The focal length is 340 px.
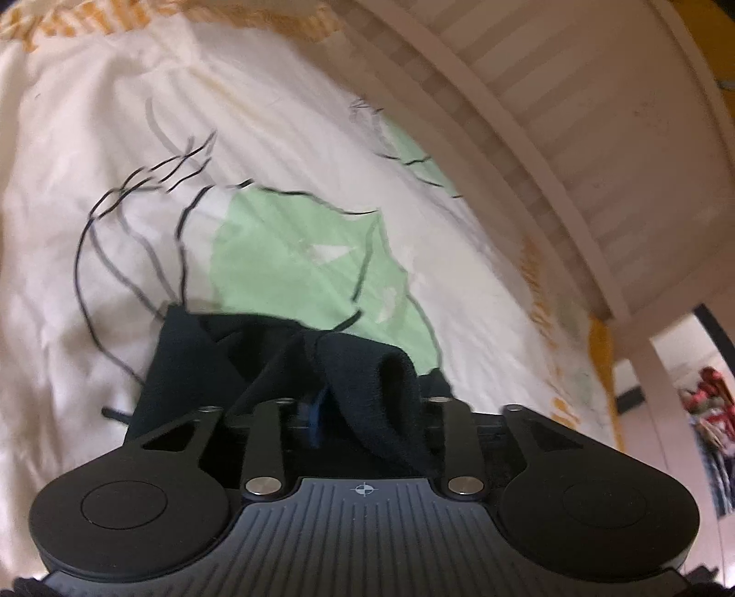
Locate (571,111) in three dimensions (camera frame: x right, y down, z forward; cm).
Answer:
(60.0, -56.6, 73.3)

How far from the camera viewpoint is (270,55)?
1.331 ft

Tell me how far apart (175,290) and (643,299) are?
1.435 m

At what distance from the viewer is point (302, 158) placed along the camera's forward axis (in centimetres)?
30.8

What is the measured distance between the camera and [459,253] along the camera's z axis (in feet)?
1.368

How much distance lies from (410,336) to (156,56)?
0.374 metres

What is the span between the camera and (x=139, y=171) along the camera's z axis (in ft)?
0.527

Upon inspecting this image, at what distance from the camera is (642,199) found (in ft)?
2.621

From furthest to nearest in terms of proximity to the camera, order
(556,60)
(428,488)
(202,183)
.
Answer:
(556,60), (202,183), (428,488)

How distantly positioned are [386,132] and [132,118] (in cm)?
45.2

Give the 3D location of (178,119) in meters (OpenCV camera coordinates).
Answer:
(-0.145, -0.149, 0.213)

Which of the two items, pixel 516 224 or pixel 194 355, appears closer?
pixel 194 355

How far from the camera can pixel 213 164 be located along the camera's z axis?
0.218 meters

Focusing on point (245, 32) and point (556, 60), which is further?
point (556, 60)

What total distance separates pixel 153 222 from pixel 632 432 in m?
1.194

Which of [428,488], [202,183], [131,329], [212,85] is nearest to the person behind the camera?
[428,488]

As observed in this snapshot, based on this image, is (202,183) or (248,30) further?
(248,30)

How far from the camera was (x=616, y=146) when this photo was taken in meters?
0.742

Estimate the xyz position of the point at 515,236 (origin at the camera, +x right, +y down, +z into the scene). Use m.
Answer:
(0.392, -0.183, 0.809)

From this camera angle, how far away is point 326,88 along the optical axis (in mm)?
498

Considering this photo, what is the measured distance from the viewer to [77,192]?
12.0 cm

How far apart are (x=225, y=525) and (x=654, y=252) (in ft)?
4.488

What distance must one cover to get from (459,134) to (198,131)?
0.803 metres
